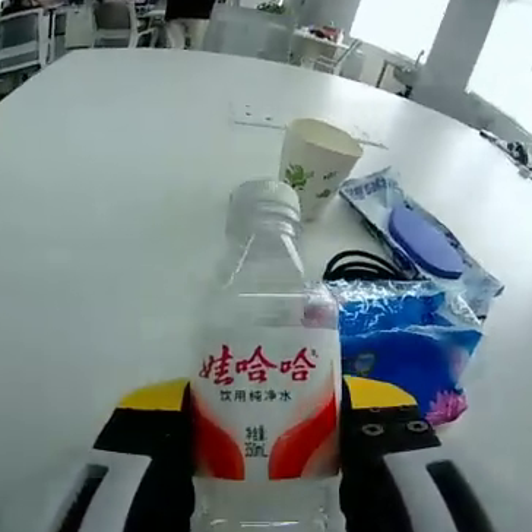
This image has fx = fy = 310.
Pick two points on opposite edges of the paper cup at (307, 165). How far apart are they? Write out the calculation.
True span: about 6.0 cm
Opposite edges: (282, 149), (338, 185)
Span in the image = sqrt((338 - 282)^2 + (185 - 149)^2) = 67 px
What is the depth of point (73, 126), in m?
0.344
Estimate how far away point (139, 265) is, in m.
0.217
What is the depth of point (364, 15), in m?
3.351
